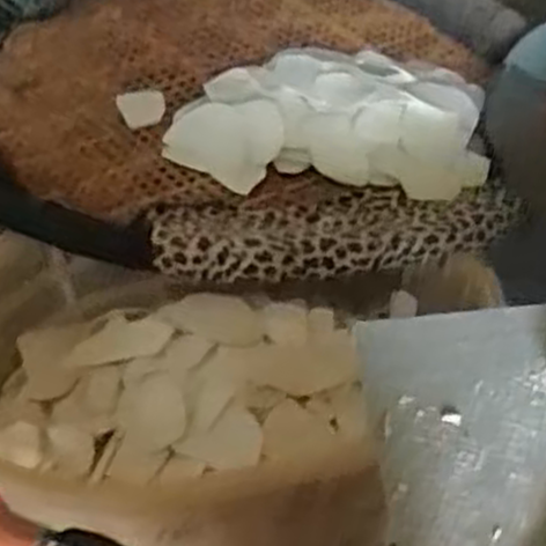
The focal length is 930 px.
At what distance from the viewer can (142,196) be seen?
1.158 meters

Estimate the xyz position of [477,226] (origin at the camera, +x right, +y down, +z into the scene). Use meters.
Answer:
(0.230, -0.053, 1.033)

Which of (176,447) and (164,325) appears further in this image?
(164,325)

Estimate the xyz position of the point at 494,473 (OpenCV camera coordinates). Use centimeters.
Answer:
(11.4, 10.4, 46.8)

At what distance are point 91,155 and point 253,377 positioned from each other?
0.454 metres

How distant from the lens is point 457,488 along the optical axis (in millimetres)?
462

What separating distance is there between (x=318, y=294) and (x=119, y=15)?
0.707 metres

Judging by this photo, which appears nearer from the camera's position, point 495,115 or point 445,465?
point 445,465

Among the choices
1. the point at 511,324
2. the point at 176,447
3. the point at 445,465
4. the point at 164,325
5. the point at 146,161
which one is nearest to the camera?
the point at 445,465

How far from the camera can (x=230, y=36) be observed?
4.883 feet

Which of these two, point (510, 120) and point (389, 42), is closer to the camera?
point (510, 120)

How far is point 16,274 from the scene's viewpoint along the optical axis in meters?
1.143

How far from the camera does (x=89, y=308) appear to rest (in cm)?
117.2

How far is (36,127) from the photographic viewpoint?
1338 mm

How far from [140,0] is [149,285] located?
0.610 metres

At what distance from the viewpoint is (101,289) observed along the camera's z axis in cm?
117.6

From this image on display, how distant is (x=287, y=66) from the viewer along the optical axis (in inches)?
51.14

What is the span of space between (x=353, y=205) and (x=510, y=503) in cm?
67.5

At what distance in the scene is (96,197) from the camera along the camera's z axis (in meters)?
1.176

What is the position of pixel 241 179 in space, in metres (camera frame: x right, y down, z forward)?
(-0.037, -0.114, 1.179)

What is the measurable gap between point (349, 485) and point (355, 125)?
21.73 inches

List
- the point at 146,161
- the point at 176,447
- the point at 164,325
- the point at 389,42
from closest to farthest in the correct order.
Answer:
the point at 176,447
the point at 164,325
the point at 146,161
the point at 389,42

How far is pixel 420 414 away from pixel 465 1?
4.143 ft
